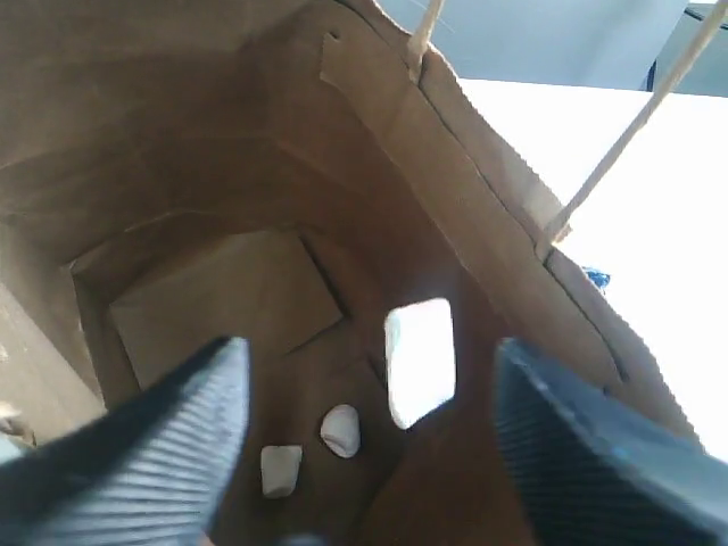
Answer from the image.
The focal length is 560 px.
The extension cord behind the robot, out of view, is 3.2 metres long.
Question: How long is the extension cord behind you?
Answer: 3.2 metres

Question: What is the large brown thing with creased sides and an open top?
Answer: A paper bag

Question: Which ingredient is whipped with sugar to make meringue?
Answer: Egg whites

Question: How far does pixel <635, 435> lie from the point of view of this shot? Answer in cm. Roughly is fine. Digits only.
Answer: 8

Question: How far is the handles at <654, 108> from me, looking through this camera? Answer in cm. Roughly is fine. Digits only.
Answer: 12

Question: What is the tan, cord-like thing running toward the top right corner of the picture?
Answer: A twisted handle

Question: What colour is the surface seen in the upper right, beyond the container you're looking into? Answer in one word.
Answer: White

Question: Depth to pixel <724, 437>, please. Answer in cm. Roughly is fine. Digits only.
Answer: 38

